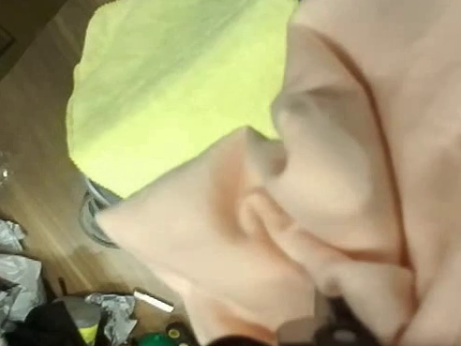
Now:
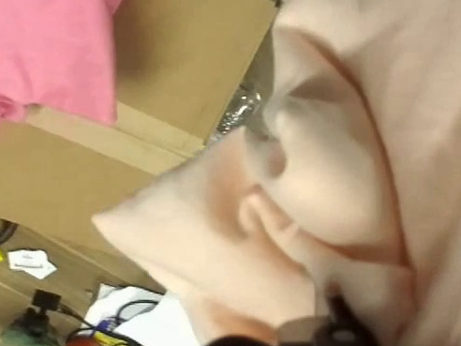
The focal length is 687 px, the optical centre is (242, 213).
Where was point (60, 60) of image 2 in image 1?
out of view
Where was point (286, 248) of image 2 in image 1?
moved
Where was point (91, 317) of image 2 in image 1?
out of view
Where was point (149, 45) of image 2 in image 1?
out of view
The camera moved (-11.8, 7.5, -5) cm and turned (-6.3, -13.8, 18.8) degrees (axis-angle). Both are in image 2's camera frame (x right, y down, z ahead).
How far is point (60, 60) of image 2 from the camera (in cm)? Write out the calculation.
Same point in image 1: out of view, so can't triangulate
Estimated depth ≈ 54.4 cm
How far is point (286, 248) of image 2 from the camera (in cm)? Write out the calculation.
Same point in image 1: it moved, so can't triangulate
Estimated depth ≈ 15.5 cm
